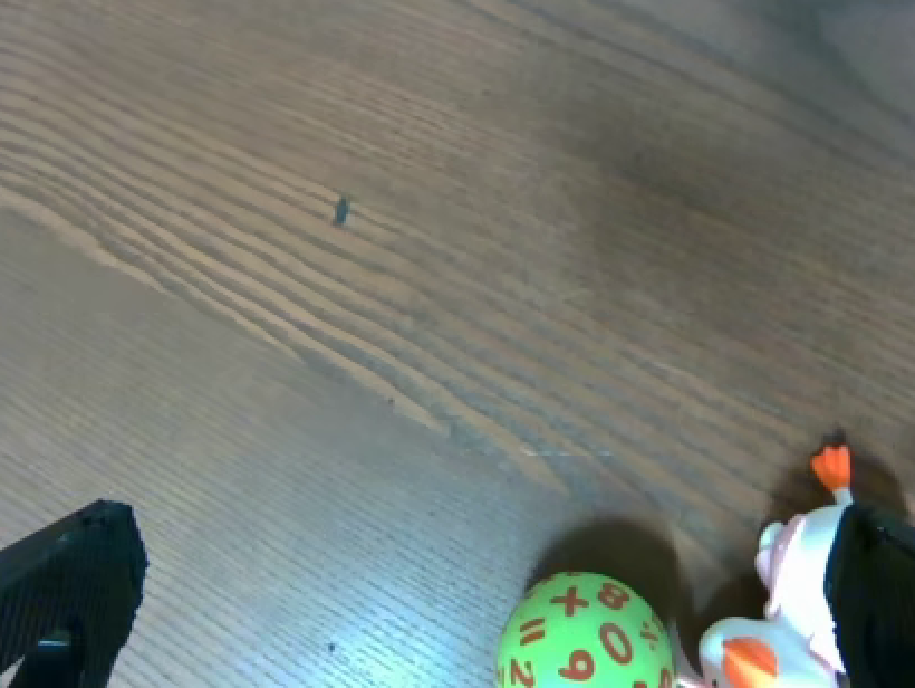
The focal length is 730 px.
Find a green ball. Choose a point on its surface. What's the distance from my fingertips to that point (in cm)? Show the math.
Where the fingertips would meet: pixel (464, 544), depth ≈ 9.5 cm
Green ball: pixel (583, 639), depth ≈ 25.1 cm
Forward = object depth - fingertip depth = 25.1 - 9.5 = 15.6 cm
Right of the fingertips ≈ 4.0 cm
Down from the fingertips ≈ 8.9 cm
Straight-line distance = √(forward² + right² + down²) = √(15.6² + 4.0² + 8.9²) = 18.4 cm
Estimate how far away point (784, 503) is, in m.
0.304
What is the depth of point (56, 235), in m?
0.374
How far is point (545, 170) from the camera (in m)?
0.348
